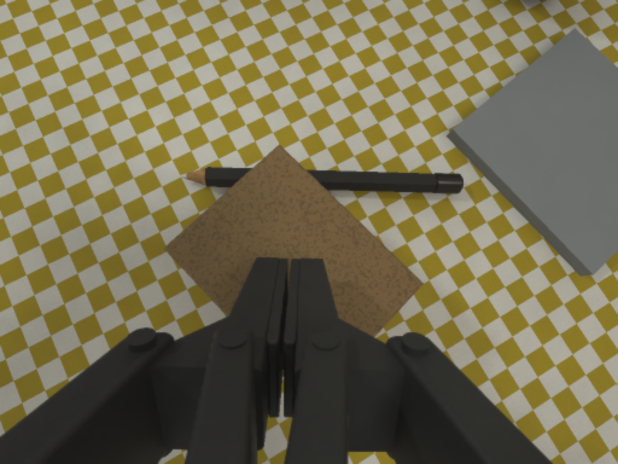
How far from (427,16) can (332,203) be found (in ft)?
0.476

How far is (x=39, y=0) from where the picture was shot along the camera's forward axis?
0.590 feet

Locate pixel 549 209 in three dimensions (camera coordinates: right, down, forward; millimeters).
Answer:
(111, -10, 160)

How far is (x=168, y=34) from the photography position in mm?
179

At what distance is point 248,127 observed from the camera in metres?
0.170

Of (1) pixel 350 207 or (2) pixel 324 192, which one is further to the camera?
(1) pixel 350 207

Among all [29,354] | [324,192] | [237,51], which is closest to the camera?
[324,192]

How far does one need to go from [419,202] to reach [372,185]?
26 mm

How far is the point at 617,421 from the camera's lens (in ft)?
0.491

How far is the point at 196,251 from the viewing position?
103 millimetres

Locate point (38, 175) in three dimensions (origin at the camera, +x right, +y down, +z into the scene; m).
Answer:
(-0.127, -0.026, 0.162)

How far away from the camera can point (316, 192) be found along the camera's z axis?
10.8 centimetres

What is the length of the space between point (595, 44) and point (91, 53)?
26.6 centimetres

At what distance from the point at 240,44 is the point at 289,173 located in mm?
109

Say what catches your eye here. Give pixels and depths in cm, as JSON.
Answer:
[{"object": "pencil", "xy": [345, 180], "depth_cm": 15.7}, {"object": "box", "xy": [289, 230], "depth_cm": 10.6}, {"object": "tile", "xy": [555, 149], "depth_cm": 16.6}]

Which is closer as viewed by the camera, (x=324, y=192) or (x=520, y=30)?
(x=324, y=192)

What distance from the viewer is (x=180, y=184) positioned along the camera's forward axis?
163 mm

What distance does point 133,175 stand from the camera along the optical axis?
16.3 centimetres
